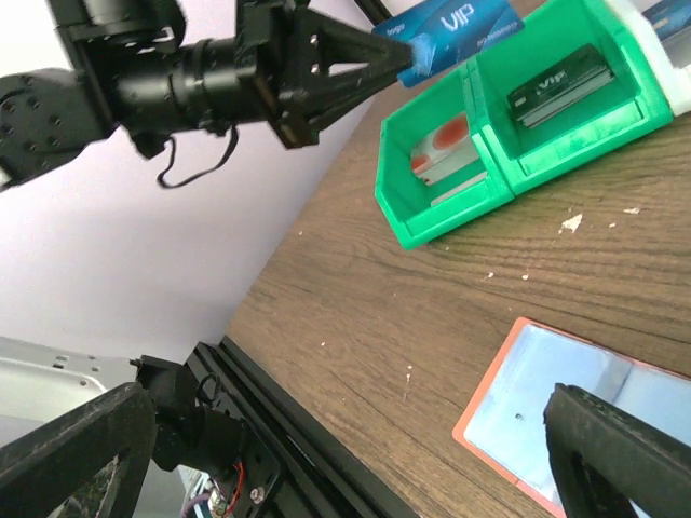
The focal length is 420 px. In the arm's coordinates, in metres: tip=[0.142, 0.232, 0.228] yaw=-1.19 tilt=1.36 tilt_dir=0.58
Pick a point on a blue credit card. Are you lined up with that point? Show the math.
Blue credit card: pixel (447, 31)
Where the gripper would land if lowered vertically: below the picture
Gap right in the picture ≈ 0.058 m
Gap up in the picture ≈ 0.253 m
Picture right, in the arm's axes = (cos(yaw), sin(yaw)) = (cos(-1.19), sin(-1.19)) = (0.372, -0.928)
Picture up, in the arm's axes = (-sin(yaw), cos(yaw)) = (0.928, 0.372)
Move = gap right × picture right + gap up × picture up = 0.058 × (0.372, -0.928) + 0.253 × (0.928, 0.372) = (0.256, 0.040) m
Goal = tip + move = (0.142, 0.232) + (0.256, 0.040) = (0.398, 0.272) m
Length of the move = √(0.256² + 0.040²) = 0.259 m
Lined up (within 0.02 m)? 0.259 ≥ 0.02, so no
